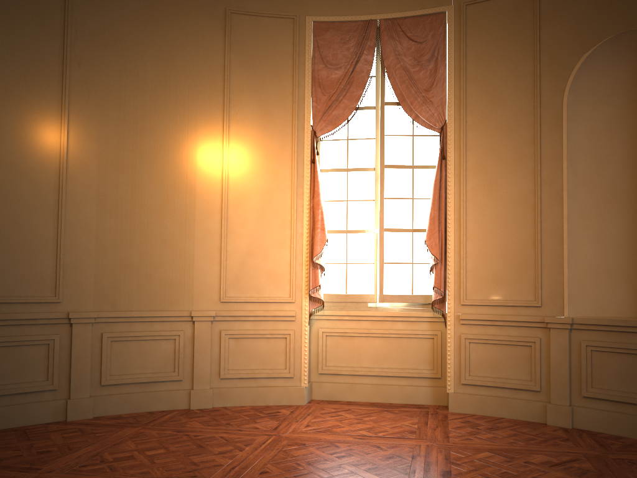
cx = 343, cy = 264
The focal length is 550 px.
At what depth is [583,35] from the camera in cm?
455

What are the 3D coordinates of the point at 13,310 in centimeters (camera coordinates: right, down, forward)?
(-260, 36, 434)

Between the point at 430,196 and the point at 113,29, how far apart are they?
3.24m

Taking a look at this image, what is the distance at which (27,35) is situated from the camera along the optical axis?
445cm

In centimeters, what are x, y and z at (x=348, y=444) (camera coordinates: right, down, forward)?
(3, 128, 391)

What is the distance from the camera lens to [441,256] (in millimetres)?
5050

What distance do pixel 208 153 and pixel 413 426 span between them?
121 inches

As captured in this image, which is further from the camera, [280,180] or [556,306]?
[280,180]

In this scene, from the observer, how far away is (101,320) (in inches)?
186

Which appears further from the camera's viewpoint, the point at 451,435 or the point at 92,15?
the point at 92,15

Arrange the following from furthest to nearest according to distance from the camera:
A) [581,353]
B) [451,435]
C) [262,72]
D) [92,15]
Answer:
[262,72], [92,15], [581,353], [451,435]

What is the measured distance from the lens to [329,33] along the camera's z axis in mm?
5374

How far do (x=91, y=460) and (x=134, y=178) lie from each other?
2.48 meters

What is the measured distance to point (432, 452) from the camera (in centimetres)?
375

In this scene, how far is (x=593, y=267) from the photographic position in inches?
185

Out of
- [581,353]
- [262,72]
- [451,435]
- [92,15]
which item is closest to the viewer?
[451,435]

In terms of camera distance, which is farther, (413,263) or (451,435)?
(413,263)

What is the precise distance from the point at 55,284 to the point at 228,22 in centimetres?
288

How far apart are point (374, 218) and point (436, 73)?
147cm

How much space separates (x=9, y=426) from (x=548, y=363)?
4.34 m

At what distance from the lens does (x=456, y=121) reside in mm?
5112

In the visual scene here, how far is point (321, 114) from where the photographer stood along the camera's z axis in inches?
211

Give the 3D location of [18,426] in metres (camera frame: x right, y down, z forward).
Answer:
(-2.54, 1.27, 4.31)
